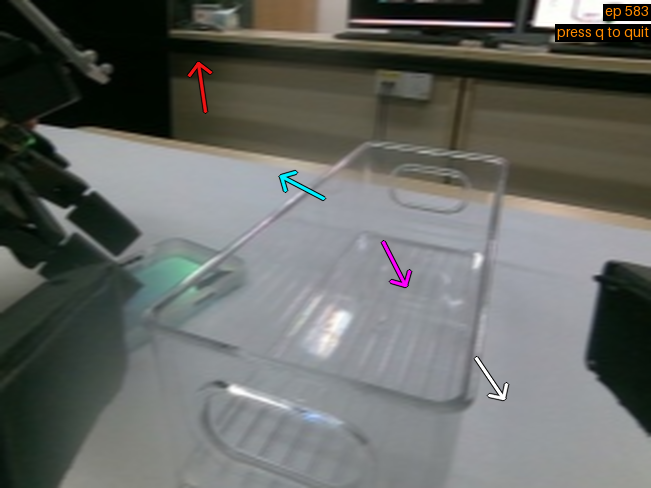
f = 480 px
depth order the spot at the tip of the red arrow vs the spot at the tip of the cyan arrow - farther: spot at the tip of the red arrow
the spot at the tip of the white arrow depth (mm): 226
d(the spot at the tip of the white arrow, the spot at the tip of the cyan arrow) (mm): 333
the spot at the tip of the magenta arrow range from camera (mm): 314
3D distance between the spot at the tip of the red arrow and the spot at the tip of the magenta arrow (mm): 1621
